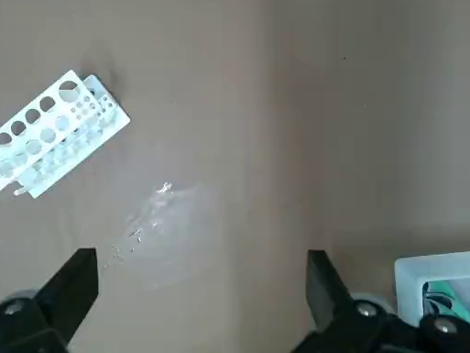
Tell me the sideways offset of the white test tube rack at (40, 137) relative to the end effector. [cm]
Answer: 25.9 centimeters to the left.
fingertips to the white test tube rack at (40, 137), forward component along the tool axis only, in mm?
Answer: 350 millimeters.
